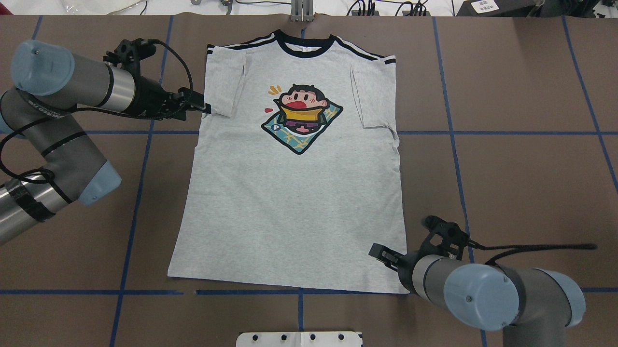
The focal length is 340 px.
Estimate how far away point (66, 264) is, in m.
0.77
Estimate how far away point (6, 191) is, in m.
0.52
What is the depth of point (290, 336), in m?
0.71
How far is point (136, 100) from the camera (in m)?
0.59
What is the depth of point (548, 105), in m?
0.94
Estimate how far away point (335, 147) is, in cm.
88.1
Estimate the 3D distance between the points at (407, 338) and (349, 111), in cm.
57.3
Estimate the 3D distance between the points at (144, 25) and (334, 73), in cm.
59.7
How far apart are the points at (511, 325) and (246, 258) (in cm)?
52.7
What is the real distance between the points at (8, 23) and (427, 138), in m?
1.28
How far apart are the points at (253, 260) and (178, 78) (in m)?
0.55
